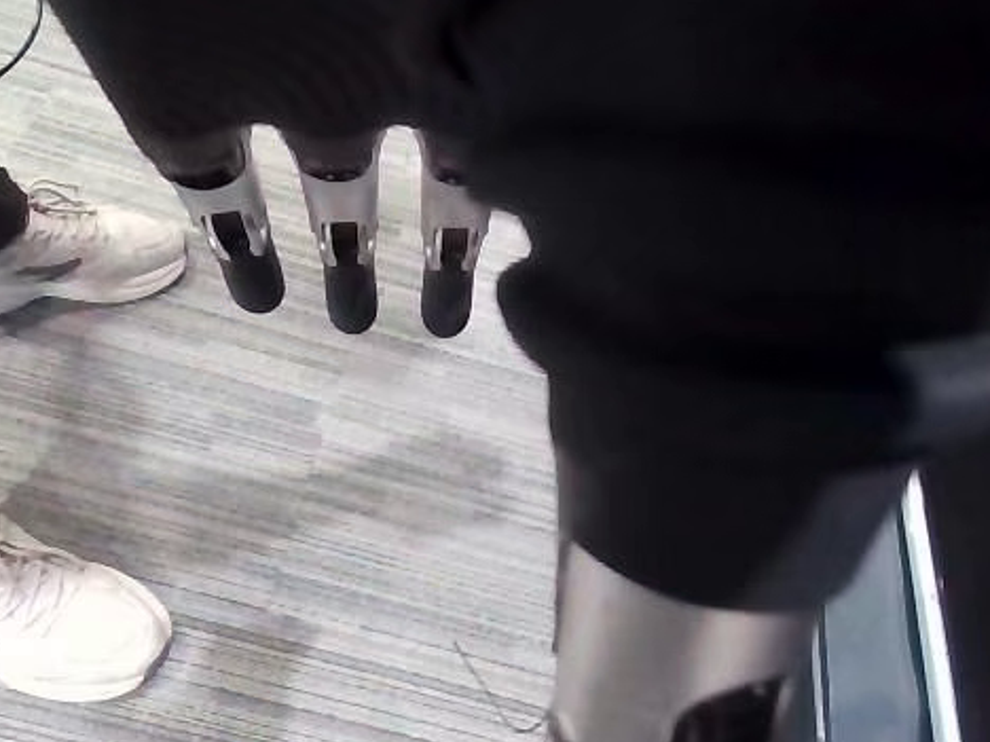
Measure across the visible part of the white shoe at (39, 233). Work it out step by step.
Real size: about 10.6 cm
Endpoints: (34, 187), (47, 294)
Size in pixels = sqrt((47 - 34)^2 + (294 - 187)^2) = 108 px
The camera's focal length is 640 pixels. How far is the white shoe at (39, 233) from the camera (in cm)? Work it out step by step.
Distance = focal length * real size / size in pixels = 640 * 10.6 / 108 = 62.8 cm
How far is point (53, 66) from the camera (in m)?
0.830
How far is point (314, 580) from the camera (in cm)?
59.4
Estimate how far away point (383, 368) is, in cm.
72.5
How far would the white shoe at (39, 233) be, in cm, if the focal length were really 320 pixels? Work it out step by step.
Distance = focal length * real size / size in pixels = 320 * 10.6 / 108 = 31.4 cm
